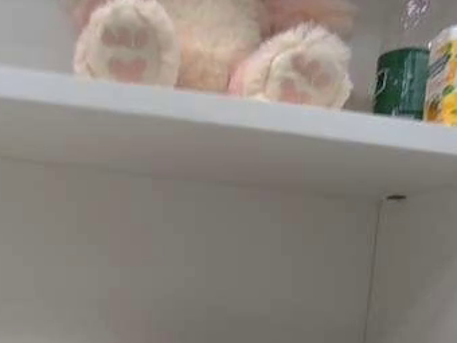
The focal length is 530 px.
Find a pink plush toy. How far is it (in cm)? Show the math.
Position in the image: (215, 3)
Opposite edges: (70, 14), (352, 14)
Apparent size = 352 − 70 = 282 px
Real size ≈ 23.2 cm
Depth = focal length × real size / apparent size = 530 × 23.2 / 282 = 43.6 cm
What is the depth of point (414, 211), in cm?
47.6
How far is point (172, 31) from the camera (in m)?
0.328
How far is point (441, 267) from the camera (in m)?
0.420
